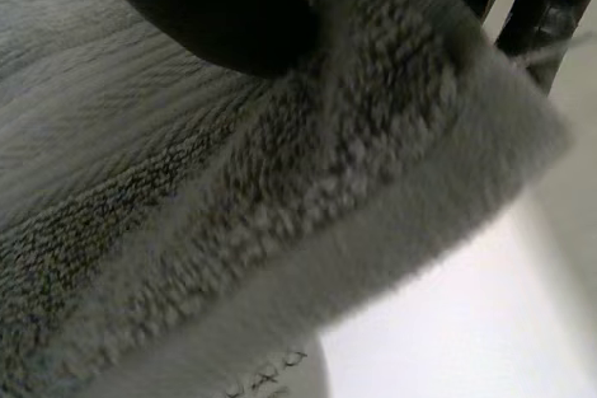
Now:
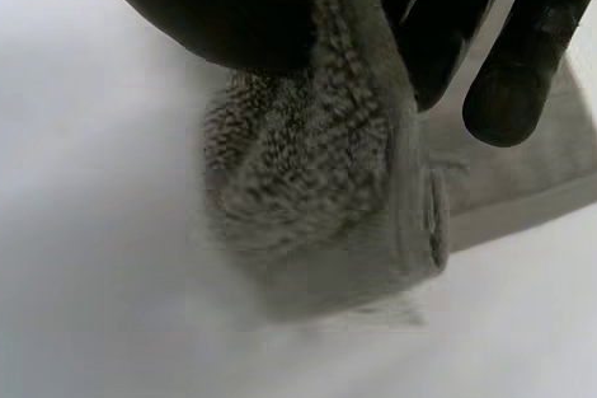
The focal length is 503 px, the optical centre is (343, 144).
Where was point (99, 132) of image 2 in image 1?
out of view
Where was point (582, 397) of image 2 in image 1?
out of view
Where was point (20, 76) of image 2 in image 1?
out of view
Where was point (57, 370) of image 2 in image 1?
out of view
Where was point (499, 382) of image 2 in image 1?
out of view
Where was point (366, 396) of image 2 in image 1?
out of view
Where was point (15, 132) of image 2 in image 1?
out of view
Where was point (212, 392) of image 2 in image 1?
out of view
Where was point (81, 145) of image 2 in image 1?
out of view
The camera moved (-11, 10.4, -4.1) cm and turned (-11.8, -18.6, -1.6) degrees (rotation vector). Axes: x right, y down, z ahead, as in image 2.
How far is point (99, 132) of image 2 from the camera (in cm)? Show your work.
Match in image 1: out of view, so can't triangulate
Estimated depth ~ 22.0 cm
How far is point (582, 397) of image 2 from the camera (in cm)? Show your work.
Match in image 1: out of view, so can't triangulate
Estimated depth ~ 29.3 cm
